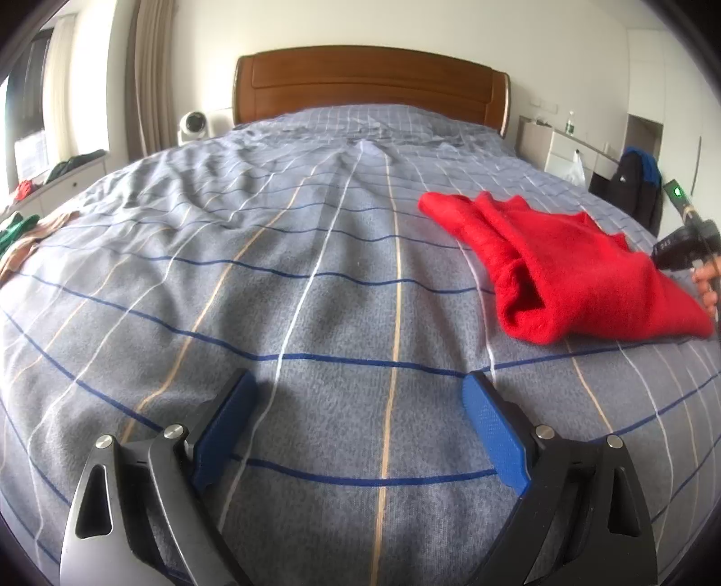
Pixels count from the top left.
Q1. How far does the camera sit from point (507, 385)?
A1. 10.0 cm.

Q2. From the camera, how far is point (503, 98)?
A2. 131.3 cm.

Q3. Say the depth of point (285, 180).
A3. 30.1 cm.

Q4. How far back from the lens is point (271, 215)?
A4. 22.1 cm.

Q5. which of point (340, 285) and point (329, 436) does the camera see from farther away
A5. Point (340, 285).

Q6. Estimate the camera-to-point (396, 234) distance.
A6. 19.8 cm.

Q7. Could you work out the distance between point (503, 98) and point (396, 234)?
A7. 196.8 cm.

